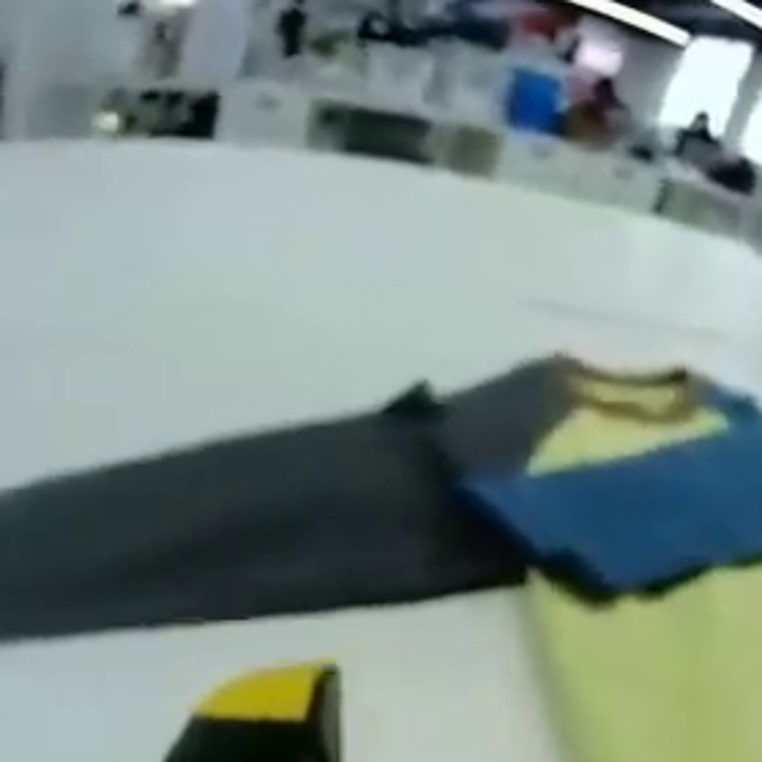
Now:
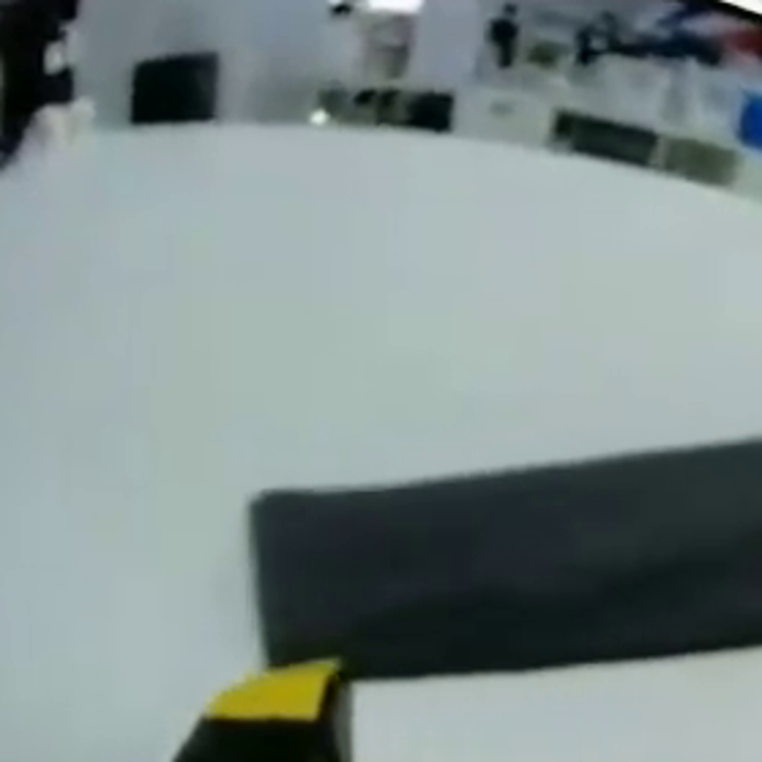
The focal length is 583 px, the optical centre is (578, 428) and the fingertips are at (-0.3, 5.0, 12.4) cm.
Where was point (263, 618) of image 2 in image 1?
out of view
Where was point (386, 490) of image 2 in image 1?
[33, 486]
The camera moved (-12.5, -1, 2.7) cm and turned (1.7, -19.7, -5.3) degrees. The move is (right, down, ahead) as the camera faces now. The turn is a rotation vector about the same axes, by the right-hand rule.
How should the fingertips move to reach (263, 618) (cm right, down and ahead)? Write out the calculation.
In image 1: out of view, so can't triangulate
Depth ≈ 17.1 cm
Right of the camera ≈ -10.8 cm
Down from the camera ≈ 6.5 cm
From the fingertips = (right, down, depth) - fingertips = (-10.8, 6.5, 17.1) - (-0.3, 5.0, 12.4) = (-10.5, 1.5, 4.7) cm
Is that point where the fingertips would close? no
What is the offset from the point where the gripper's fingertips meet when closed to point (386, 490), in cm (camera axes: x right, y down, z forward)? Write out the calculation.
In image 1: (33, 486)
Lens distortion: too large to triangulate
Depth ≈ 23.5 cm
Right of the camera ≈ -8.1 cm
Down from the camera ≈ 2.6 cm
From the fingertips = (right, down, depth) - fingertips = (-8.1, 2.6, 23.5) - (-0.3, 5.0, 12.4) = (-7.8, -2.4, 11.1) cm
Is that point where the fingertips would close? no
